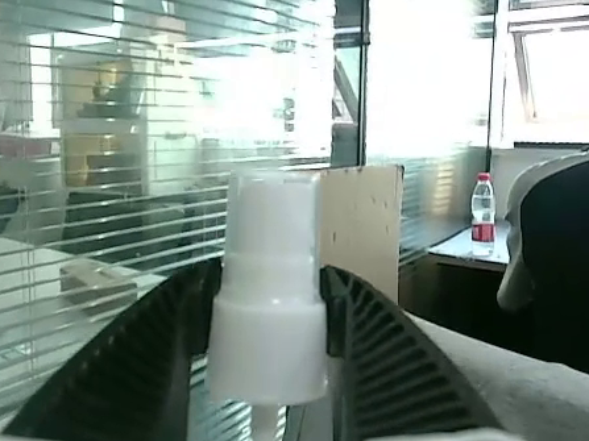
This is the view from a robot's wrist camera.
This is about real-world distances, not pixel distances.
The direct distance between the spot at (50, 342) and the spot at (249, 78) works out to 19.0 inches.
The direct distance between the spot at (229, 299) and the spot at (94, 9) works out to 26.2 inches.
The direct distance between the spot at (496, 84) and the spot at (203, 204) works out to 51.2 inches.
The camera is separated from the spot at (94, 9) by 27.2 inches.
